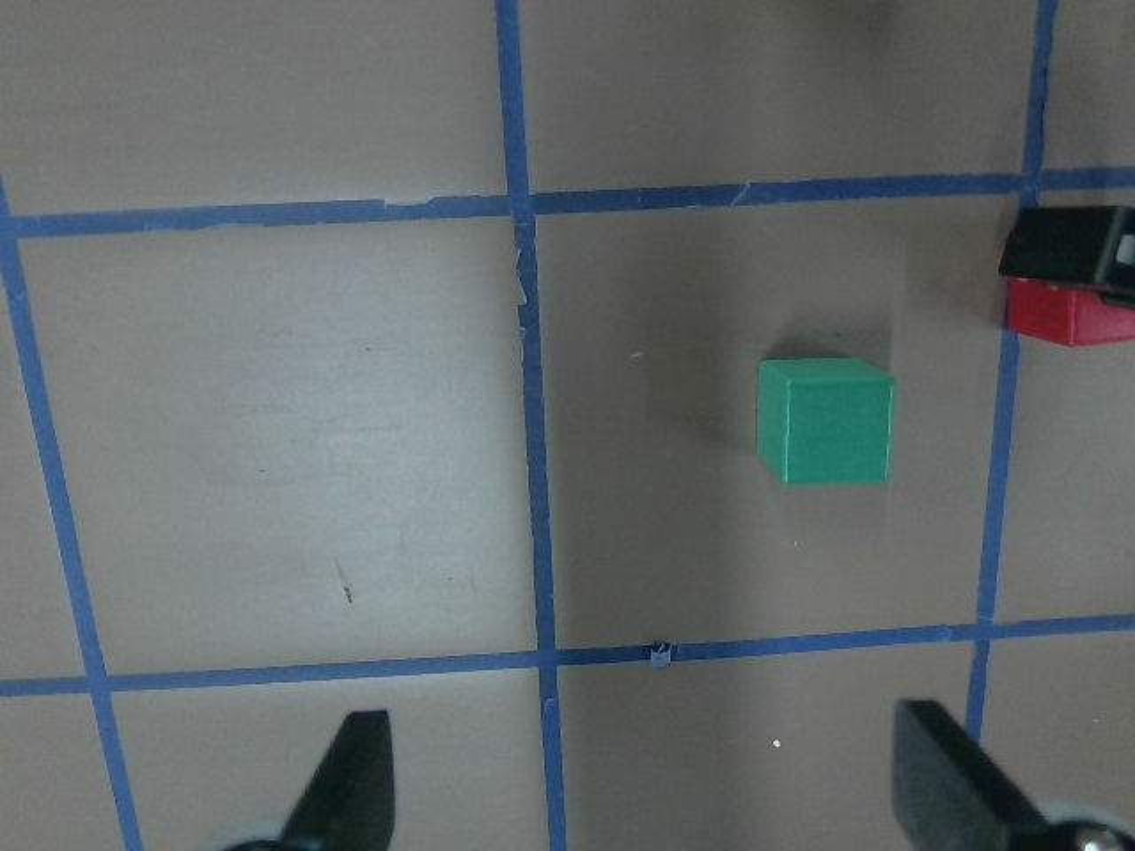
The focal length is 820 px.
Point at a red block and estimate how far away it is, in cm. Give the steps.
Location: (1070, 318)
Opposite edges: (1064, 345), (1076, 289)
Size in the image = √((1076 − 1064)² + (345 − 289)²) = 57 px
Physical size ≈ 2.5 cm
Depth = focal length × physical size / size in the image = 820 × 2.5 / 57 = 36.0 cm
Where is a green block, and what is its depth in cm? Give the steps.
Location: (825, 408)
Opposite edges: (758, 421), (891, 421)
Size in the image = 891 − 758 = 133 px
Physical size ≈ 6.2 cm
Depth = focal length × physical size / size in the image = 820 × 6.2 / 133 = 38.2 cm
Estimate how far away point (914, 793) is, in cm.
13.7
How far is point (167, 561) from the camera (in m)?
0.426
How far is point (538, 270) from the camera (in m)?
0.394
